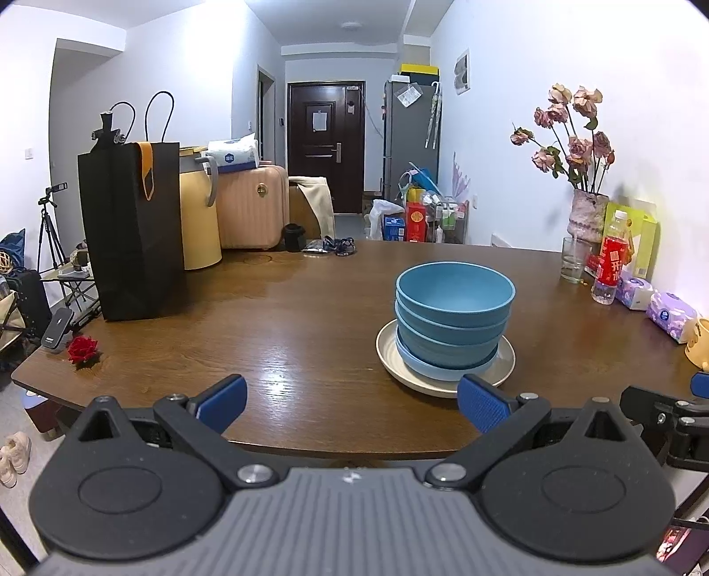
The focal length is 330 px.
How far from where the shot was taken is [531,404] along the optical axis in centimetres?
8.6

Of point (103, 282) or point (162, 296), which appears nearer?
point (103, 282)

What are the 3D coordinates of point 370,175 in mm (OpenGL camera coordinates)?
(262, 1915, -5045)

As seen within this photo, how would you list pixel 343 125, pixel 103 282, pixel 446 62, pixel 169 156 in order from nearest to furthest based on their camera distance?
pixel 103 282 → pixel 169 156 → pixel 446 62 → pixel 343 125

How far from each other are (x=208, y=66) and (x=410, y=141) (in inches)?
86.75

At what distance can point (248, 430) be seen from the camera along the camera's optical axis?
33.4 centimetres

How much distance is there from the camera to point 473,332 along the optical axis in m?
0.349

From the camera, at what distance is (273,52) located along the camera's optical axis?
3.595 metres

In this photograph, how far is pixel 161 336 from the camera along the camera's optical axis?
500mm

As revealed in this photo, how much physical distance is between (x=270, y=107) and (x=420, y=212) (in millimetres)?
3134

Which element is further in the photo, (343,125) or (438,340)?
(343,125)

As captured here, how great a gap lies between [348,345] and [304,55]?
5273 mm

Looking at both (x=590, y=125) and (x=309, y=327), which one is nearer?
(x=309, y=327)

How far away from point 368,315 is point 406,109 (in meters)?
3.168

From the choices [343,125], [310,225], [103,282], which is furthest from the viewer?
[343,125]

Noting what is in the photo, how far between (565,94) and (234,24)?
307.1 cm

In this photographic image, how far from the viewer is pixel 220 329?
0.529 meters

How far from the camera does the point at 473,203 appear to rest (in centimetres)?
220.8

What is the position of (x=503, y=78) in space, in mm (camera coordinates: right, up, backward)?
(867, 1260, -1478)

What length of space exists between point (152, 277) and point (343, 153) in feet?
16.065

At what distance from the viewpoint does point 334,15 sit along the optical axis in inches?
114.56

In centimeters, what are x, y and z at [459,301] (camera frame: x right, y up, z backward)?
(15.1, -1.0, -45.8)

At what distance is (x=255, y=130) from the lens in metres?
3.435
